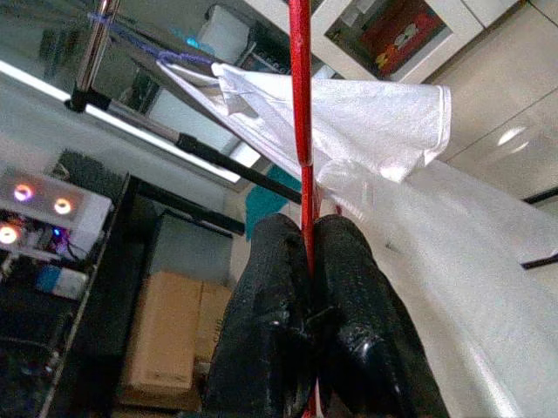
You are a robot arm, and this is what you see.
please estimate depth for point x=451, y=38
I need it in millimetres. 989
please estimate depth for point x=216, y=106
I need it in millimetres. 484
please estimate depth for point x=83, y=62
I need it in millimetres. 514
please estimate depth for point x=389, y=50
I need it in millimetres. 1052
